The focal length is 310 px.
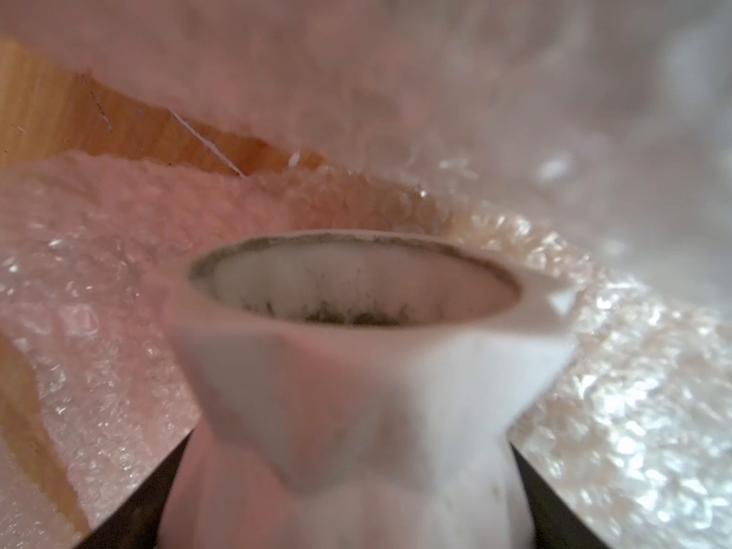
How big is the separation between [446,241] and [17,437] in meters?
0.32

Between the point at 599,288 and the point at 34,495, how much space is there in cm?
37.5

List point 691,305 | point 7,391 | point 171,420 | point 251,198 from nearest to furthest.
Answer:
point 691,305 < point 251,198 < point 171,420 < point 7,391

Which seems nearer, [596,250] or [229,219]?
[596,250]

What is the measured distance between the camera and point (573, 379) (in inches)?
3.62

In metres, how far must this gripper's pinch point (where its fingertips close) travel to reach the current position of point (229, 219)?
0.08

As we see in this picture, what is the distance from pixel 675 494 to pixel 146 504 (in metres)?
0.14

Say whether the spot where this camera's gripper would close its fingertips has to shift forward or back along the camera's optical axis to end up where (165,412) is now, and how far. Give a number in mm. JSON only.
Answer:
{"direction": "forward", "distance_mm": 54}

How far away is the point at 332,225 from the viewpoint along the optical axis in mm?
101

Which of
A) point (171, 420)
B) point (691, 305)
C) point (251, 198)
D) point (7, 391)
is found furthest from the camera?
point (7, 391)

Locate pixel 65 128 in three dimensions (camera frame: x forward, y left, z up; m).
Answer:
(0.124, 0.132, 0.060)

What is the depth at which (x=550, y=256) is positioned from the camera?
0.09 metres

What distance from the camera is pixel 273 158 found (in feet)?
0.33

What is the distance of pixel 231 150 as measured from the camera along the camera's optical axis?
10.5 centimetres

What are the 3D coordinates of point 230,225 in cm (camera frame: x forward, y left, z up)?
(11.2, 5.1, 1.7)

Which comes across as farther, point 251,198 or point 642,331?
point 251,198

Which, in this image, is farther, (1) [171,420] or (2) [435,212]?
(1) [171,420]

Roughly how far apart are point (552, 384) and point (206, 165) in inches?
5.21

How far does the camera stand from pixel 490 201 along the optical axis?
0.09 meters

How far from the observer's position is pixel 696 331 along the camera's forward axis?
80 mm

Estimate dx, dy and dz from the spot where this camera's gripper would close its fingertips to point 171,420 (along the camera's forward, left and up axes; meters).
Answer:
(0.054, 0.092, -0.021)

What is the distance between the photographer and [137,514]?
0.201 feet

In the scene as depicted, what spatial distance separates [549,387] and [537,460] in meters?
0.03

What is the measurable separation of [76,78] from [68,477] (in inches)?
9.29

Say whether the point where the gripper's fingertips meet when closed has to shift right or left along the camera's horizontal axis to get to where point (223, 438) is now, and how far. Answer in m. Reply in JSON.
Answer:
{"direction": "left", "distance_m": 0.020}

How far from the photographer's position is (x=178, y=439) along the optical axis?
15.3 cm

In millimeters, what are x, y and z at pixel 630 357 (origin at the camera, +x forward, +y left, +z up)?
(86, -69, -20)
